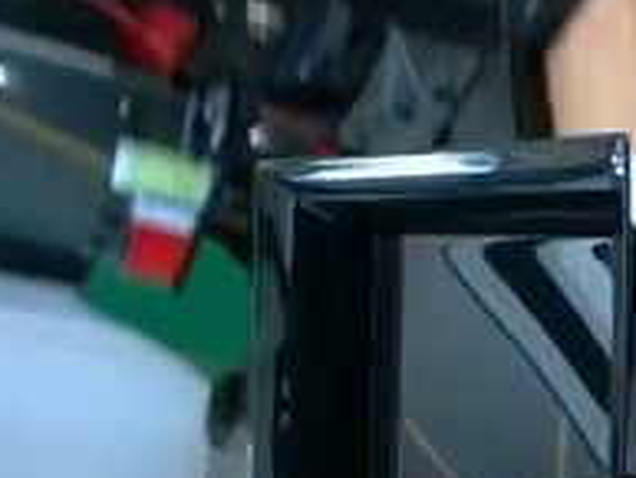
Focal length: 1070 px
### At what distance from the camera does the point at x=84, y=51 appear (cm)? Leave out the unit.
394

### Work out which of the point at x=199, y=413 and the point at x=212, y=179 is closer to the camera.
point at x=212, y=179

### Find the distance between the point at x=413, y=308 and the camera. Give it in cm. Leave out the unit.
12

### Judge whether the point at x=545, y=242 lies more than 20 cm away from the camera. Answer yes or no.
no

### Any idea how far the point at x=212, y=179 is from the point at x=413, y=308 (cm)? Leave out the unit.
261

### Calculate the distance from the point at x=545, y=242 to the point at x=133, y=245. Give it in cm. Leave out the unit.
283

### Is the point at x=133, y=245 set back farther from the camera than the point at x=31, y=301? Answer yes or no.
no

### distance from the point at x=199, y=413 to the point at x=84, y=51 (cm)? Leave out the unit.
161

